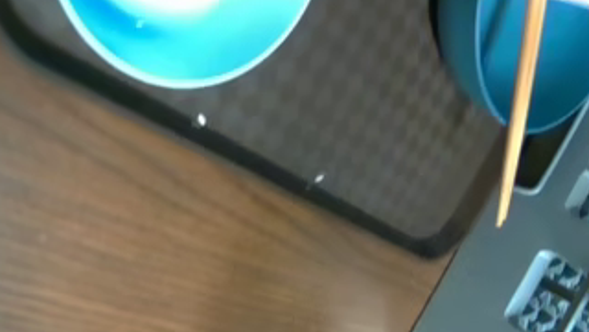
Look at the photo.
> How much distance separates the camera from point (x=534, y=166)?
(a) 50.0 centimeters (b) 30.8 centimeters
(a) 50.0 centimeters
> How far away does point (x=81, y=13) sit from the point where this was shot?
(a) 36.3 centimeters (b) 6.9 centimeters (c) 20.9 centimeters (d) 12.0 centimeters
(c) 20.9 centimeters
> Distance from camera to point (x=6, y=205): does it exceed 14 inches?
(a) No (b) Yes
(a) No
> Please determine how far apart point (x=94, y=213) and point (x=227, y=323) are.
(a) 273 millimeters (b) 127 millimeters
(b) 127 millimeters
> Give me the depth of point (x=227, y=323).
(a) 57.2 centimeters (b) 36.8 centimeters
(b) 36.8 centimeters
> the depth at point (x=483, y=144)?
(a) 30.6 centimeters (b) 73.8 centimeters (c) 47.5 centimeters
(c) 47.5 centimeters
